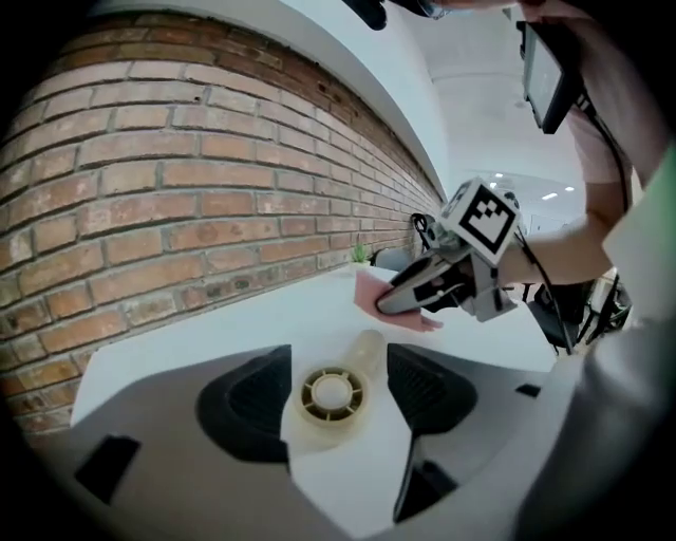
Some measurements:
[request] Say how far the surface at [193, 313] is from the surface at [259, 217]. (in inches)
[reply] 9.9 in
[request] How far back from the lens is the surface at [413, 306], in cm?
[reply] 17.7 cm
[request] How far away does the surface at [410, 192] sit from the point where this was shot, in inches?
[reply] 42.8 in
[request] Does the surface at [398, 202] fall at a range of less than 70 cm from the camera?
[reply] no
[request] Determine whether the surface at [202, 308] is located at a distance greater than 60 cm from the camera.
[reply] no
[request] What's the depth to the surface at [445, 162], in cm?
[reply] 160.3 cm
